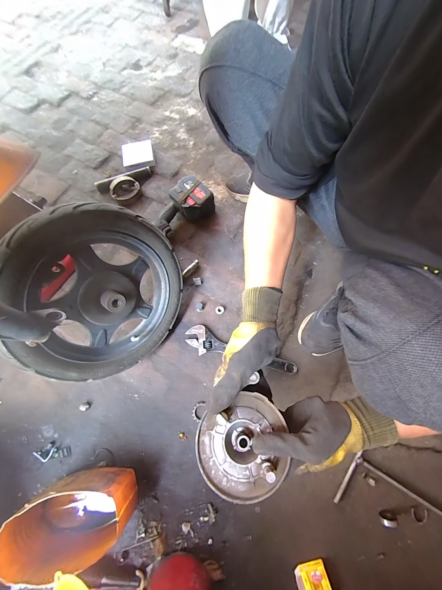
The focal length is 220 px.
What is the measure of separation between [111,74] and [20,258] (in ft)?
4.374

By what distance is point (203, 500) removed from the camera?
489 millimetres

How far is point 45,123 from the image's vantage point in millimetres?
1006

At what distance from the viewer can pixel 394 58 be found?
0.504 feet

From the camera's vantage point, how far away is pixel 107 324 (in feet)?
1.538

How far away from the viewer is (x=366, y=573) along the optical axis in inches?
16.69

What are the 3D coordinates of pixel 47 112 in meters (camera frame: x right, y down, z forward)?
(-0.806, -0.846, 1.042)

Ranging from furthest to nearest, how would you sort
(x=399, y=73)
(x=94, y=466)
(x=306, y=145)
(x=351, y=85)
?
1. (x=94, y=466)
2. (x=306, y=145)
3. (x=351, y=85)
4. (x=399, y=73)

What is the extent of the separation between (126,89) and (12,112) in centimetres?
53.9

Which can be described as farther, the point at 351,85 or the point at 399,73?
the point at 351,85

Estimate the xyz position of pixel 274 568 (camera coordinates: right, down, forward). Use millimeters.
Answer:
(104, 536, 442)

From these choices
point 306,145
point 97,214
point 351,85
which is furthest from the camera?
point 97,214

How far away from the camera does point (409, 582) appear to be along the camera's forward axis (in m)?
0.418

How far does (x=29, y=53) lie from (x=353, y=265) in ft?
6.634

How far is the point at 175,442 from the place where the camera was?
0.522 metres

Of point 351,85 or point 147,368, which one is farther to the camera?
point 147,368

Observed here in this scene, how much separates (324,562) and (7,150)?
32.00 inches

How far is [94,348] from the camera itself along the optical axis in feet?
1.547

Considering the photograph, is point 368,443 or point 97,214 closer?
point 368,443

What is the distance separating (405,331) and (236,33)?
1.299ft

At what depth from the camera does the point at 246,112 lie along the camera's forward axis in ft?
1.080

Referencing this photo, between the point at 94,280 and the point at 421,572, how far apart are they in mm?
827

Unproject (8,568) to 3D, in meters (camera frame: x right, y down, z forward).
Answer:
(-0.366, 0.470, 0.387)
